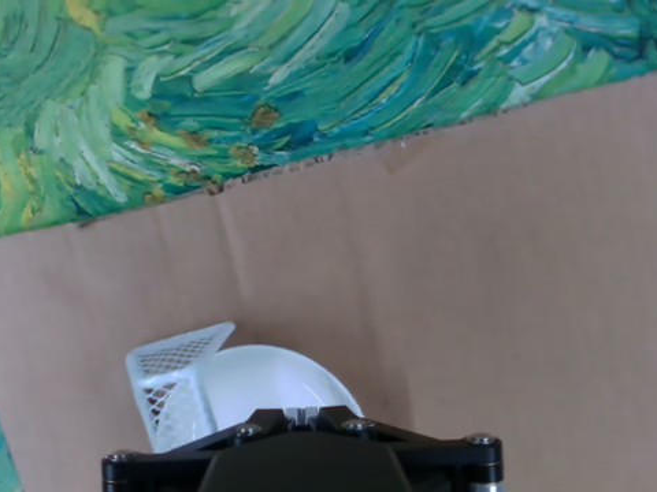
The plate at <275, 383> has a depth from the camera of 28.2cm.
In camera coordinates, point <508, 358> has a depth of 29.1cm.
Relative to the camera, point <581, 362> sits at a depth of 28.6cm.
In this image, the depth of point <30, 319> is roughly 32.0cm.
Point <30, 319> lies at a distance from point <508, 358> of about 24.2cm.
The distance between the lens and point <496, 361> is 29.2cm.
